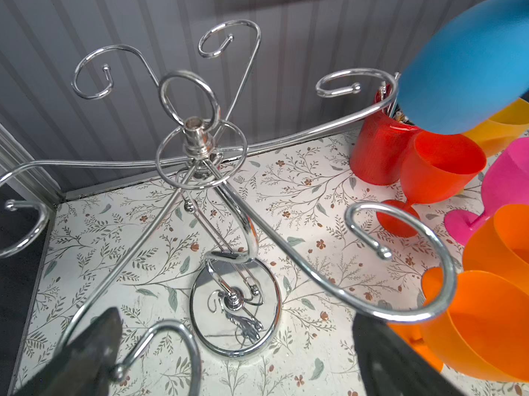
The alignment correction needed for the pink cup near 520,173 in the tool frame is 359 mm right and 46 mm down.
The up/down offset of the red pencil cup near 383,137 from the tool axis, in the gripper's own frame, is 46 mm down.
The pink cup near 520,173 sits 422 mm from the gripper's fingertips.
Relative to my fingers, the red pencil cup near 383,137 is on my right.
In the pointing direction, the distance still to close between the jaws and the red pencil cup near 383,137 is 353 mm.
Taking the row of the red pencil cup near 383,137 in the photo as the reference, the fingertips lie below it.
